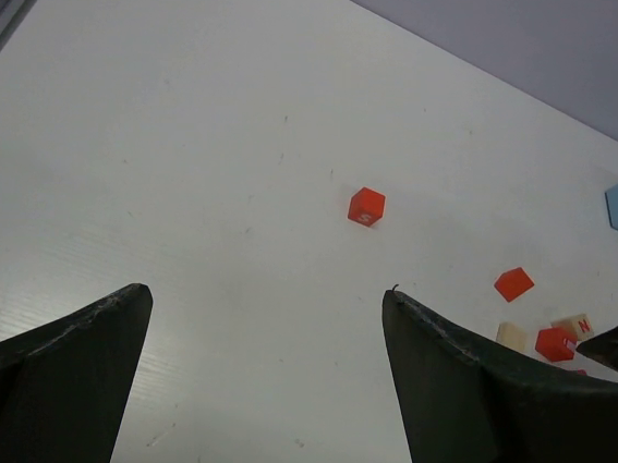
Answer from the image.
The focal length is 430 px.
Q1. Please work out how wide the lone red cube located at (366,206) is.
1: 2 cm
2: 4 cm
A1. 2: 4 cm

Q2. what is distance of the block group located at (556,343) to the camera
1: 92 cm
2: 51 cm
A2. 2: 51 cm

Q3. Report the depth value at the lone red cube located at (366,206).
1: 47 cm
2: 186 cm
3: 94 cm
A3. 1: 47 cm

